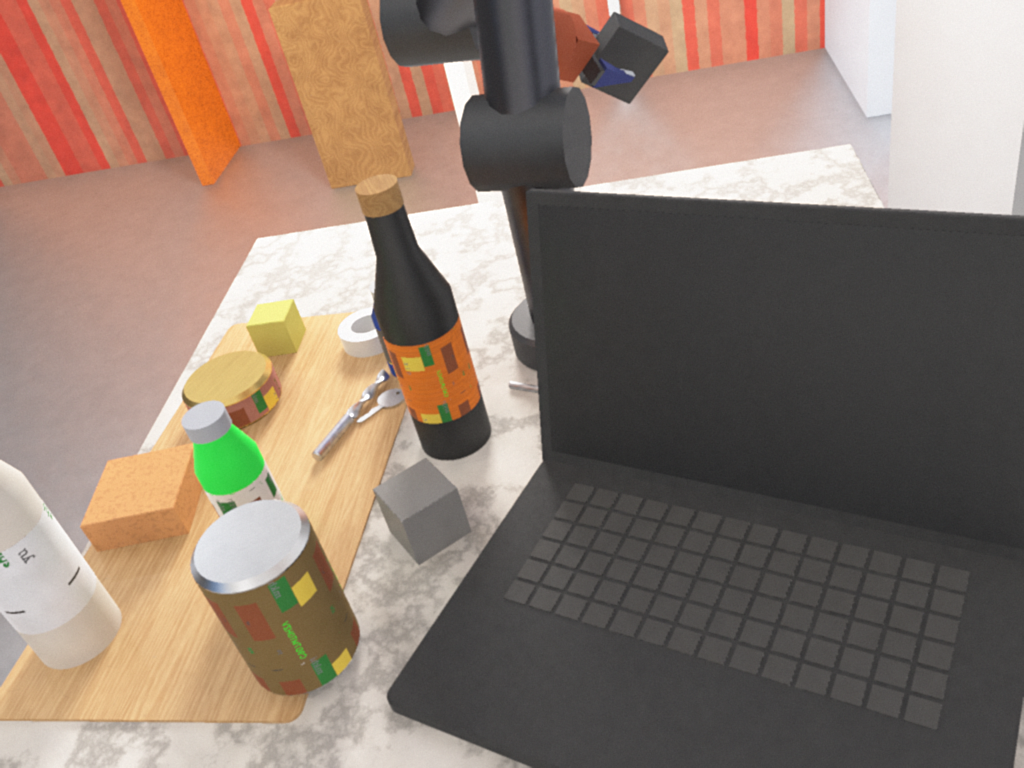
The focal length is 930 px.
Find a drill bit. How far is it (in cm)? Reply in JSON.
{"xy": [348, 418], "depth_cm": 80.6}
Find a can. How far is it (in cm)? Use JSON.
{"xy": [277, 596], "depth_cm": 54.2}
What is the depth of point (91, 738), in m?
0.608
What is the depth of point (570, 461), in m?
0.701
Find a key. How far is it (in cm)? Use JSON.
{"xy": [385, 402], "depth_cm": 82.3}
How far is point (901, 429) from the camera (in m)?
0.561
